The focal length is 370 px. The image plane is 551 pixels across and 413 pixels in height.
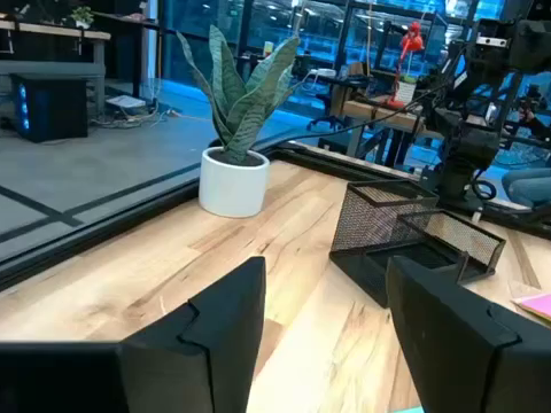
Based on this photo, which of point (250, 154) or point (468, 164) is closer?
point (250, 154)

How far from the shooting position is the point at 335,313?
363 mm

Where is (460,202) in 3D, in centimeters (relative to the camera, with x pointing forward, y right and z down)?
(67.4, 34.7, -0.8)

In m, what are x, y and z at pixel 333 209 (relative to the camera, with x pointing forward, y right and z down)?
(0.604, 0.096, 0.005)

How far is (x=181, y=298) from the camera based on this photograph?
34.9 centimetres

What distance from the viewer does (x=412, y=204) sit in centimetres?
44.1

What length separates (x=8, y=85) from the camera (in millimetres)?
3080

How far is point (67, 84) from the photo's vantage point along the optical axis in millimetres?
2936

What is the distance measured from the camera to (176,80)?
460.8 cm

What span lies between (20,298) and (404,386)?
32.5cm

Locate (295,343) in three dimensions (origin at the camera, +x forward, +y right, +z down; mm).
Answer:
(318, 18, 118)

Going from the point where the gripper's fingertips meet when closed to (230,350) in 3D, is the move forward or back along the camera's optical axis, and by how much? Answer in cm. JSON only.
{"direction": "back", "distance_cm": 3.9}

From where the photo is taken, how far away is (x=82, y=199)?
7.101 ft

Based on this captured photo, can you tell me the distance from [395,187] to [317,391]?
0.283 metres

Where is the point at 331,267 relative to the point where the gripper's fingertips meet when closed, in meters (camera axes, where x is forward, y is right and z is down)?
(0.329, 0.050, 0.053)

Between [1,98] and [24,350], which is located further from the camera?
[1,98]

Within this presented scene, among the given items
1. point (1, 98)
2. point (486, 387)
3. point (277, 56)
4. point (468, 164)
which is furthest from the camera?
point (1, 98)

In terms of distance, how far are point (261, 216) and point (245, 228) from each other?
0.048 metres

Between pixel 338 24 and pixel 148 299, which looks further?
pixel 338 24

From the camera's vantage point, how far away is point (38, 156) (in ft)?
8.631

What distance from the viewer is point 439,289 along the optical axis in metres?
0.079

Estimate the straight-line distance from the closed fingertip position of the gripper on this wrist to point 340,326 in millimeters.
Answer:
259

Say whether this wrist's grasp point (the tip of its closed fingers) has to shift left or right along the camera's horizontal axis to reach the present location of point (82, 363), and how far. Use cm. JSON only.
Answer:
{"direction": "left", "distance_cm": 3.4}

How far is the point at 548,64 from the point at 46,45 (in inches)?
139.05

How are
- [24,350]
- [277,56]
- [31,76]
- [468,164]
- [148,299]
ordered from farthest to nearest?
[31,76]
[468,164]
[277,56]
[148,299]
[24,350]

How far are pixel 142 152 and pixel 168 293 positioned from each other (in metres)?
2.921

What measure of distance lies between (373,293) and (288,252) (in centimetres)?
11.4
